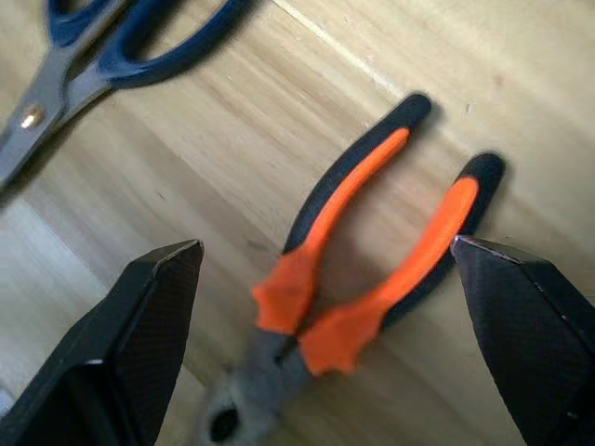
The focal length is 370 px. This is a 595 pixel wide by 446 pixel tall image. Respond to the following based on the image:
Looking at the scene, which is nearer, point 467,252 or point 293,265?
point 467,252

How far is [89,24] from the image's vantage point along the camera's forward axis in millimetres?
147

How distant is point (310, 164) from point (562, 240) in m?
0.091

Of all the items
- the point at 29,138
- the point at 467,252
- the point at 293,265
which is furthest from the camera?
the point at 29,138

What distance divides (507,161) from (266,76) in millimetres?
94

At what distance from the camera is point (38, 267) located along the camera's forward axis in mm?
143

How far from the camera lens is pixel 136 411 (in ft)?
0.205

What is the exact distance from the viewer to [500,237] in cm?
12.3

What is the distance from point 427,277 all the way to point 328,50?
0.303ft

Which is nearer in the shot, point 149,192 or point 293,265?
point 293,265

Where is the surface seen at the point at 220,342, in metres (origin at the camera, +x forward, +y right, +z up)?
(0.132, -0.027, -0.044)

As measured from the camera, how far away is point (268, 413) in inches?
4.55

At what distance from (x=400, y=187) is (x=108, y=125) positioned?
0.393ft

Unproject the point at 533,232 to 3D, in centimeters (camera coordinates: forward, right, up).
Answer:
(12.2, 8.1, -0.4)

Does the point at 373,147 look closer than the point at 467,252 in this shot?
No

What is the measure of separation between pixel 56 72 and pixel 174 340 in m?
0.131

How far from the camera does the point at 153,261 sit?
7.7 cm

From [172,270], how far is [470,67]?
124 mm

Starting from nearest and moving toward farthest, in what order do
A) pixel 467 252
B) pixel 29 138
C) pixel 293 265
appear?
pixel 467 252 < pixel 293 265 < pixel 29 138

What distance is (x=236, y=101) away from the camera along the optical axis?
14.5 cm

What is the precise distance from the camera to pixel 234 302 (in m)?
0.135

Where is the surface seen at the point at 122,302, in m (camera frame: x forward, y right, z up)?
(0.065, -0.031, -0.015)

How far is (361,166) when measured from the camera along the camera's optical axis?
4.77 inches
